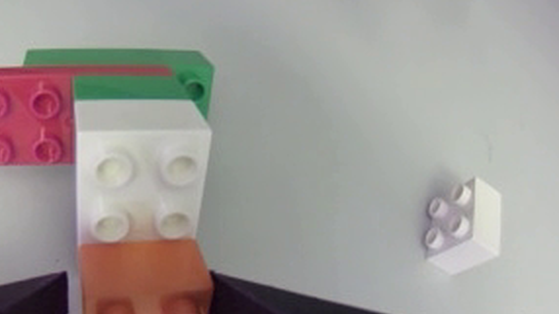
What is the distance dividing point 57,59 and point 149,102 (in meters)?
0.055

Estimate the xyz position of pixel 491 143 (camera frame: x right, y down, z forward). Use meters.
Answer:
(0.137, -0.009, 0.261)

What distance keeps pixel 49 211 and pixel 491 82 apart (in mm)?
294

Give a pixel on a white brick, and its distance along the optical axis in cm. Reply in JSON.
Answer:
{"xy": [145, 180], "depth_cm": 12.3}

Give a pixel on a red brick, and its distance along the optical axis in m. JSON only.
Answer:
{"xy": [24, 117], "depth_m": 0.151}

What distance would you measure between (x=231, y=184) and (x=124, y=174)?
5.6cm

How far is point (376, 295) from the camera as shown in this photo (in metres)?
0.176

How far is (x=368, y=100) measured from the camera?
22.6cm

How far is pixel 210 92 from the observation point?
0.183m

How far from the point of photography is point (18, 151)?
15.5cm

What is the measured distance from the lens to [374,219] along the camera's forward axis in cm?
19.3

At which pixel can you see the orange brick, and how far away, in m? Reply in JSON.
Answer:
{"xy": [145, 307], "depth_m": 0.124}

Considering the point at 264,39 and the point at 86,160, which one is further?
the point at 264,39

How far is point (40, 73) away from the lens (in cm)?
15.0

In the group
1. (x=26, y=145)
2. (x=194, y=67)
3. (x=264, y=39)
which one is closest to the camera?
(x=26, y=145)

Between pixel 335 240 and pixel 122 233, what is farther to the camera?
pixel 335 240

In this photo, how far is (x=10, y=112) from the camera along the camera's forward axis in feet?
0.487

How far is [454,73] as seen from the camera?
0.278 metres

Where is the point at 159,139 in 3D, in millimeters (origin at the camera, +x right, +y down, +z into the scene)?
(-34, -5, 122)

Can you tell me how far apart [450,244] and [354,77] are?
0.320 ft
